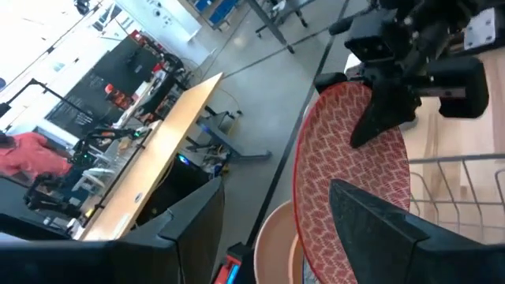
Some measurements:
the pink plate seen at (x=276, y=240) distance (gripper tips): 325 mm
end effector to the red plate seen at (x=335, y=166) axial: 145 mm
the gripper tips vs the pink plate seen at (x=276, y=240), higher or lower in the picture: higher
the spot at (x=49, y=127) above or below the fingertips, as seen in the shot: above
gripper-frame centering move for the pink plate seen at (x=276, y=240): right: 24 mm; down: 226 mm
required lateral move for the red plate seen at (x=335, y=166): right
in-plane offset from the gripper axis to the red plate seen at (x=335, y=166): right: 73 mm; down: 57 mm
